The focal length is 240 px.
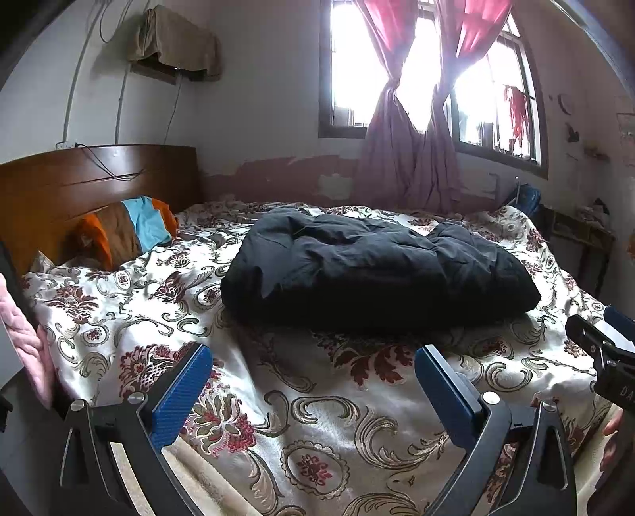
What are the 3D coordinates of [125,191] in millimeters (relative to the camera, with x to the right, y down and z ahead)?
(-929, -410, 886)

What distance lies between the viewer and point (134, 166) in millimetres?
925

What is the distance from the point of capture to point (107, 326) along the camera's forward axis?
33.9cm

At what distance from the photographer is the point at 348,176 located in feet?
4.59

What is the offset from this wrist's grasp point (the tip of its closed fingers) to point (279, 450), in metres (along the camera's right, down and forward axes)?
(-0.032, 0.132, 0.054)

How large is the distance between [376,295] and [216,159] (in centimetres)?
165.6

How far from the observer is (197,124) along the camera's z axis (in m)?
1.40

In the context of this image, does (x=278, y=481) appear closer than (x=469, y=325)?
Yes

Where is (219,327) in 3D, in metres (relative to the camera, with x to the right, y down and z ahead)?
(-0.131, 0.075, 0.318)

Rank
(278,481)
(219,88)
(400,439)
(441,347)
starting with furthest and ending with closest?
(219,88) > (441,347) > (400,439) > (278,481)

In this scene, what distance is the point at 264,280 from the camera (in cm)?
30.2

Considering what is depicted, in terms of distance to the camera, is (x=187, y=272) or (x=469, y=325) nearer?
(x=469, y=325)

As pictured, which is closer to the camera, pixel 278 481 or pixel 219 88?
pixel 278 481

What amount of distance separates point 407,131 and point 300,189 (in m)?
0.78

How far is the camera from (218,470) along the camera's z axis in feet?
0.49

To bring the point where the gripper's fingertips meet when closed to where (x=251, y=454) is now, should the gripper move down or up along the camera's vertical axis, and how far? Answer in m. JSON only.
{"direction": "down", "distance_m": 0.131}

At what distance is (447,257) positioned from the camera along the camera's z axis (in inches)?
10.93

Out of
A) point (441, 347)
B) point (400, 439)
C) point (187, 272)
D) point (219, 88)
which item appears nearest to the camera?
point (400, 439)

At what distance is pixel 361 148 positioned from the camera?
4.357 ft

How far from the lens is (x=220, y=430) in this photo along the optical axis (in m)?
0.19

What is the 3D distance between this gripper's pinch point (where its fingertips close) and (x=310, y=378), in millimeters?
162

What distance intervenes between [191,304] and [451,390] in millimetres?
385

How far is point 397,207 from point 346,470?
1408mm

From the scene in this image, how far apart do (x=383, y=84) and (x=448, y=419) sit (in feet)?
5.70

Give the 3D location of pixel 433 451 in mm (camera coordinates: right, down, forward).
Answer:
(116, 170, 165)

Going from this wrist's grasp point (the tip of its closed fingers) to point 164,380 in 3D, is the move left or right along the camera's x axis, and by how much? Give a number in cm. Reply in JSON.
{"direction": "left", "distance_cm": 5.8}

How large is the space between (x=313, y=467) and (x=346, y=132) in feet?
5.13
